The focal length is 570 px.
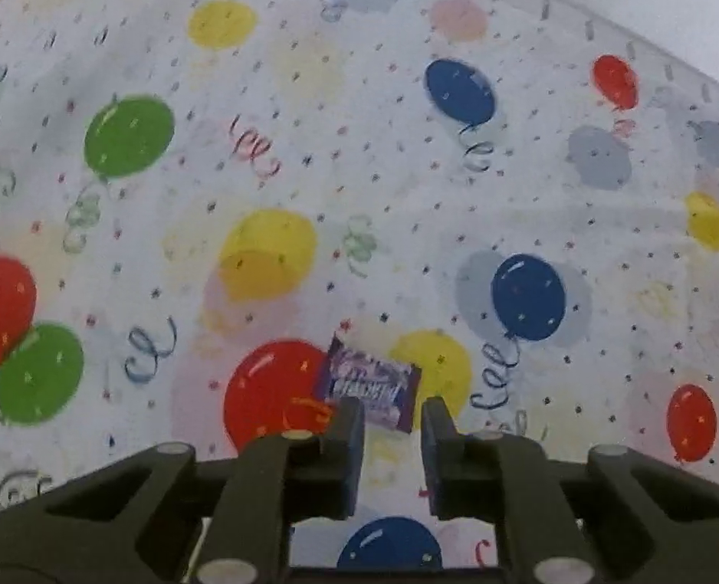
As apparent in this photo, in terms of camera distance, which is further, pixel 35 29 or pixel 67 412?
pixel 35 29

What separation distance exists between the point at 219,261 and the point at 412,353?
0.087m

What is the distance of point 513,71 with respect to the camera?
0.329m

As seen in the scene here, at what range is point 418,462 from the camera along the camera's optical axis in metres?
0.211

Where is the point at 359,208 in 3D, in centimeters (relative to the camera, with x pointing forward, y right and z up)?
(25.7, 0.0, 3.7)

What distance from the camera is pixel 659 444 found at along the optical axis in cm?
23.5

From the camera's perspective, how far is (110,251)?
22.1 centimetres

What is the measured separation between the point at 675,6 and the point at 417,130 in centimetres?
97.8

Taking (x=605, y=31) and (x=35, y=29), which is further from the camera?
(x=605, y=31)

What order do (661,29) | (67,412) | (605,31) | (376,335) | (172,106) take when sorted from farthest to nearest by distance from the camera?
1. (661,29)
2. (605,31)
3. (172,106)
4. (376,335)
5. (67,412)

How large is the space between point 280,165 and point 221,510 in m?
0.205

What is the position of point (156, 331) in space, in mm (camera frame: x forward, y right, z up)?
(211, -78, -15)

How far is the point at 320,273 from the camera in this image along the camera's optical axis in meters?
0.239

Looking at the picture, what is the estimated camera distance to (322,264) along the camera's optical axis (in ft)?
0.790

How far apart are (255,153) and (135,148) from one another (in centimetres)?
5.7

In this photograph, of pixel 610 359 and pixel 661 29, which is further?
pixel 661 29

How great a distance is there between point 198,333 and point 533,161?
198 mm

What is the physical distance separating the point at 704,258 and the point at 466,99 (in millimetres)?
171

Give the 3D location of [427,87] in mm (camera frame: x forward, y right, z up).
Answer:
(304, 37, 114)

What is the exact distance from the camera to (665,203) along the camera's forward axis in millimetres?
309

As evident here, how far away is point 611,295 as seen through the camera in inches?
10.54

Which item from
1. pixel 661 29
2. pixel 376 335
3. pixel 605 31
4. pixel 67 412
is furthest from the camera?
pixel 661 29

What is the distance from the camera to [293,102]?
278 millimetres
